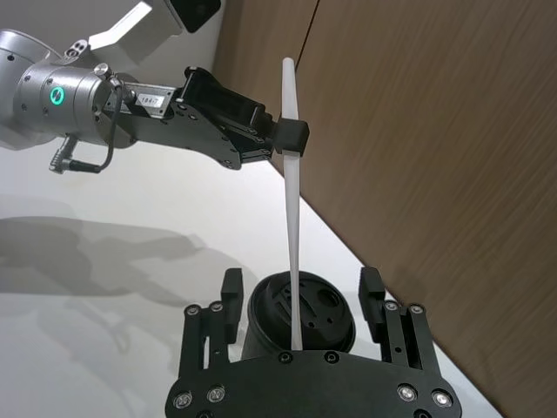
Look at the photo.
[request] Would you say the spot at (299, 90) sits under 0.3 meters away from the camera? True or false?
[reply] false
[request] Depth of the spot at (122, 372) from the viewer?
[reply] 0.283 meters
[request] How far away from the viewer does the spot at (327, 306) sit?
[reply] 0.274 meters
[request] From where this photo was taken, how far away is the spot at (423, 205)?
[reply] 0.433 meters
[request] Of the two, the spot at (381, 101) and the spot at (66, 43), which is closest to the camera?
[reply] the spot at (381, 101)
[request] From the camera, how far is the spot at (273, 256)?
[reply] 0.464 meters
